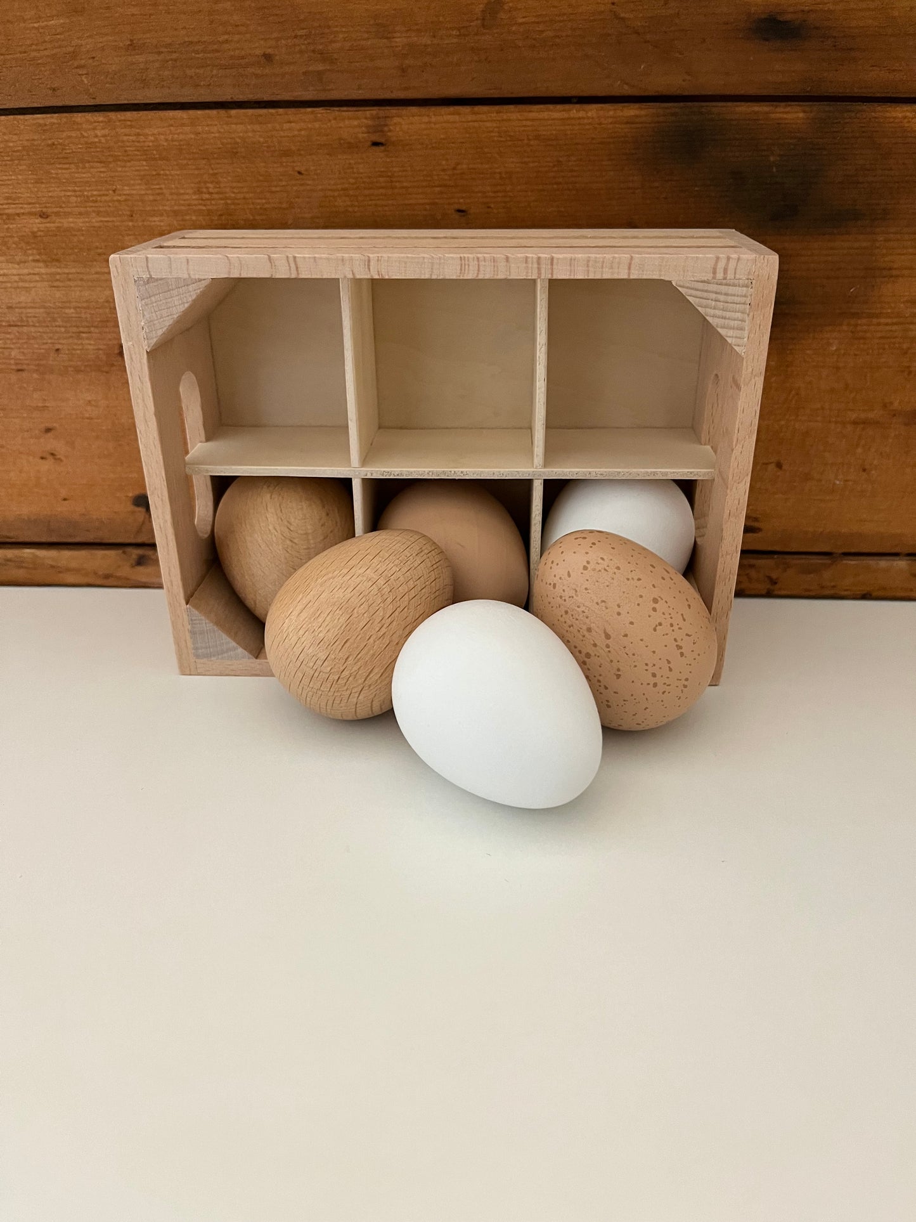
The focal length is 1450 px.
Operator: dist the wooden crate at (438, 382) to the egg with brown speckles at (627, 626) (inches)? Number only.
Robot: 4.4
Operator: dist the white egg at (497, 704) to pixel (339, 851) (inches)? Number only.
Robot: 2.0
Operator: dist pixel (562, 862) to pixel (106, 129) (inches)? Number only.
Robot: 9.4
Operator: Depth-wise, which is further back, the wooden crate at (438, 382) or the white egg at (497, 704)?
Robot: wooden crate
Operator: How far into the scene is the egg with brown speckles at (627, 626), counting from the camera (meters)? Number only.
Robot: 0.355
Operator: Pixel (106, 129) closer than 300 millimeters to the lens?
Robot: no
